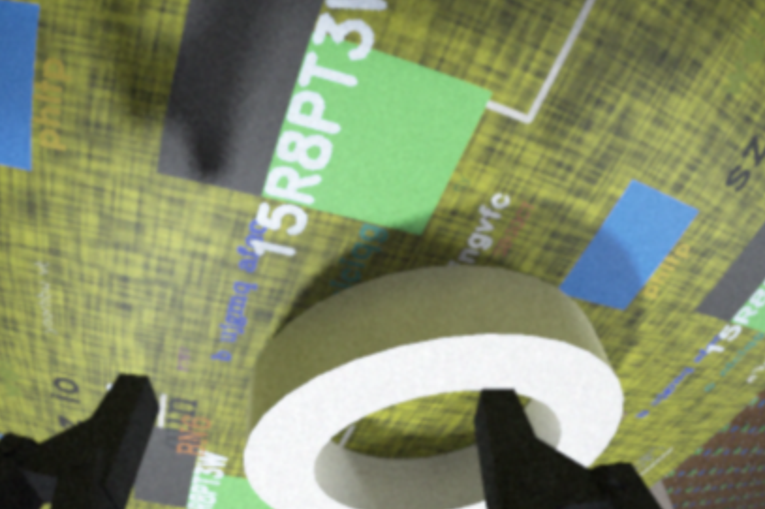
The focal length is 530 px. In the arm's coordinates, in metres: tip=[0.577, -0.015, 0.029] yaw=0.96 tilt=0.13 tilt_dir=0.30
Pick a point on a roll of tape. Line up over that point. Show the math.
Roll of tape: pixel (405, 359)
Going straight down, the gripper lands at: (309, 264)
Error right in the picture ≈ 0.021 m
Error up in the picture ≈ -0.009 m
Picture right, in the arm's axes = (cos(yaw), sin(yaw)) = (cos(0.96), sin(0.96)) = (0.574, 0.819)
Picture up, in the arm's axes = (-sin(yaw), cos(yaw)) = (-0.819, 0.574)
Move = error right · picture right + error up · picture up = 0.021 · (0.574, 0.819) + (-0.009) · (-0.819, 0.574) = (0.019, 0.012) m
New position = tip + move = (0.577, -0.015) + (0.019, 0.012) = (0.596, -0.003) m
Length of the move = √(0.019² + 0.012²) = 0.022 m
Lined up to begin with (within 0.02 m)? 0.022 ≥ 0.02, so no
